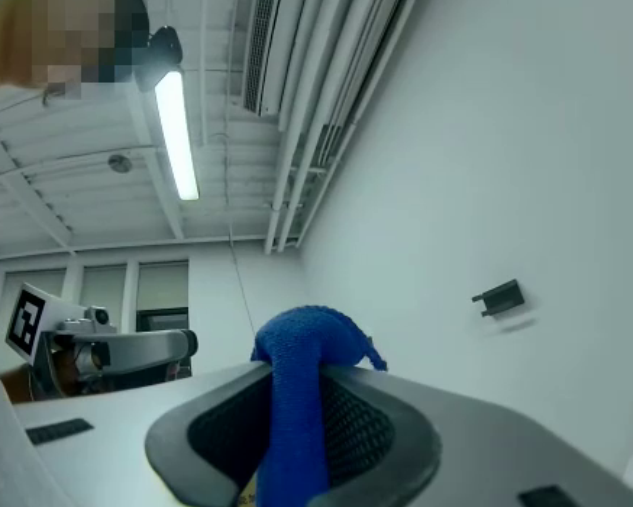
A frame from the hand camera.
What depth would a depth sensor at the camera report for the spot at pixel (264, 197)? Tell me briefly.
That's 8.3 ft.
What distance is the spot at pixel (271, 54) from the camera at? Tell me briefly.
It's roughly 3.5 ft from the lens.
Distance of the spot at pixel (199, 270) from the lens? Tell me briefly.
Depth: 8.5 ft.
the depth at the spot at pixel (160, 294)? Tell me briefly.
7.9 ft, roughly.
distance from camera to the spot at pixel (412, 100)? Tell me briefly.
Somewhere near 3.5 ft.
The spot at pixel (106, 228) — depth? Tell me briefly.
It's roughly 6.9 ft from the lens.
